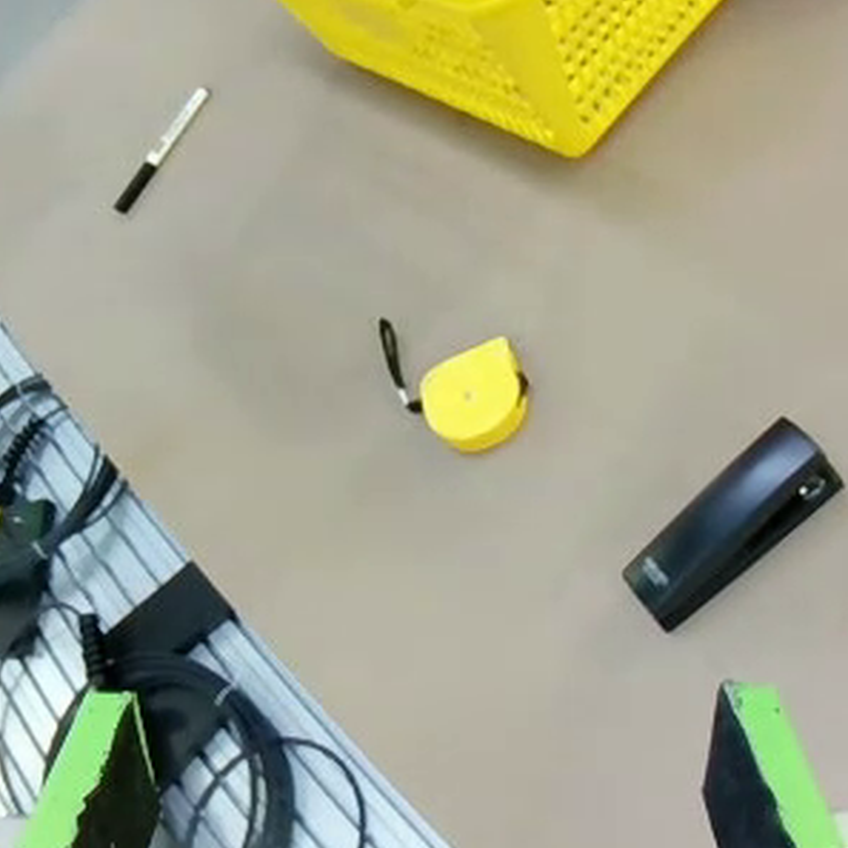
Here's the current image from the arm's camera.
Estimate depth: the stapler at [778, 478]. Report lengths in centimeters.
~46.7 cm.
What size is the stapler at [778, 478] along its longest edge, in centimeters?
~11.2 cm.
